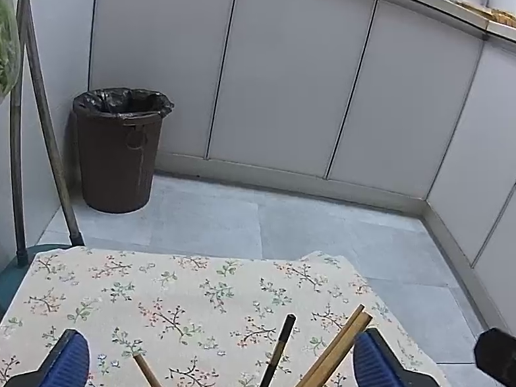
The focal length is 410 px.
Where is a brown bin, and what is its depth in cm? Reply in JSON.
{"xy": [120, 147], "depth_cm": 102.0}
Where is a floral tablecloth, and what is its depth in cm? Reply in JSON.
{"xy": [170, 300], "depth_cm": 52.6}
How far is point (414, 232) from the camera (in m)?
1.356
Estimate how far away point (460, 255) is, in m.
1.144
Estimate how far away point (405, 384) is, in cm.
8.8
